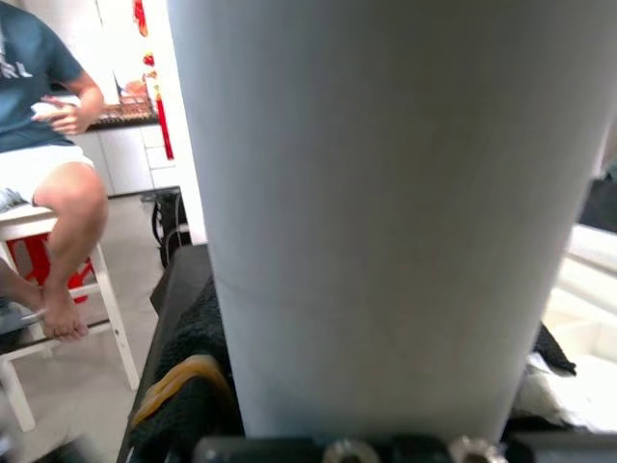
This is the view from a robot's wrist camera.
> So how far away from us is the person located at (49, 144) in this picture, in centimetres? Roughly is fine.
Approximately 103 cm.
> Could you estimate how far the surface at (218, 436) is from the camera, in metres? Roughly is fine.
0.06 m.
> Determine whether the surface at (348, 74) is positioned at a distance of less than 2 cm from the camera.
no
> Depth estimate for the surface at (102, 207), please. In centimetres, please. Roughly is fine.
Roughly 99 cm.
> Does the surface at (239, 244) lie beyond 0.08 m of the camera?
no
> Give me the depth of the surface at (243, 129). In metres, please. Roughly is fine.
The camera is 0.05 m from the surface at (243, 129).
